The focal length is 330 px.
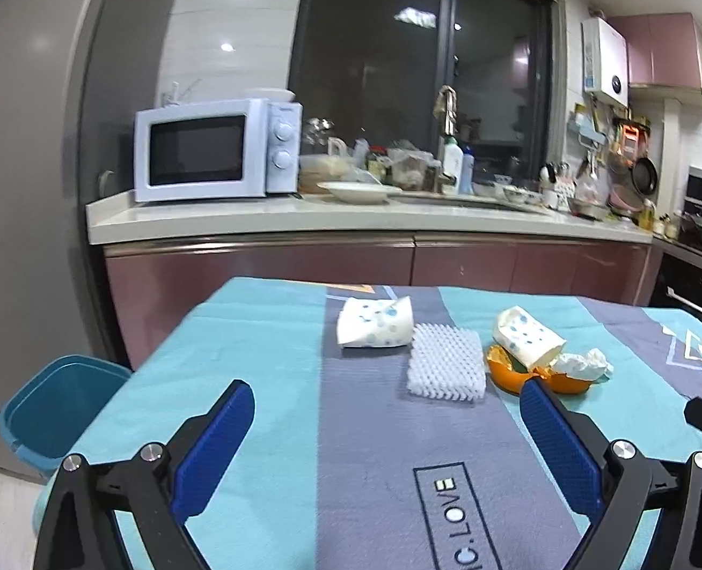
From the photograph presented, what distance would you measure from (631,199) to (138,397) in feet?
8.420

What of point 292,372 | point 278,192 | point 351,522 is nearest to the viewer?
point 351,522

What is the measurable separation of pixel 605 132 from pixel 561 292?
1486mm

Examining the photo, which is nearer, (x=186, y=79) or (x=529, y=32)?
(x=186, y=79)

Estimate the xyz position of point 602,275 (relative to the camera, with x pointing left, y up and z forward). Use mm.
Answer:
(-1057, 43, 1102)

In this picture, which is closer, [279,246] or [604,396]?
[604,396]

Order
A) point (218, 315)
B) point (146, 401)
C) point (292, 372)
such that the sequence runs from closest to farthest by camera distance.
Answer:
point (146, 401)
point (292, 372)
point (218, 315)

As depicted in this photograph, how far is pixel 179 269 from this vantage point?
2.064 feet

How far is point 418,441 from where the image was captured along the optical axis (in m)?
0.230

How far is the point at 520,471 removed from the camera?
19.2 cm

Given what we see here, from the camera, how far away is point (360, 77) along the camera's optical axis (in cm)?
120.9

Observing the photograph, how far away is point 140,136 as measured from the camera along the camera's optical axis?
2.200 ft

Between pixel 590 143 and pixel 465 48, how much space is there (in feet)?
3.116

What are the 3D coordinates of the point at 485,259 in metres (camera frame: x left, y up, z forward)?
(-0.356, 0.070, 0.825)

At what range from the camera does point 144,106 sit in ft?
2.670

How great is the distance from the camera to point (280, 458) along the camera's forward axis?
20.9 centimetres

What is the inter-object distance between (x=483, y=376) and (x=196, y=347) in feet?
0.971

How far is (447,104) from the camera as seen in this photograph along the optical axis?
985mm

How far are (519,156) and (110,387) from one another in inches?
80.39

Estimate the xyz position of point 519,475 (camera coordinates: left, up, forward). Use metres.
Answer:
(-0.119, -0.139, 0.188)

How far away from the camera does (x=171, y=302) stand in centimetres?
64.9

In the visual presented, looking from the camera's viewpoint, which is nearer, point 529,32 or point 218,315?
point 218,315

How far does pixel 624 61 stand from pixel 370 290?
7.834 ft
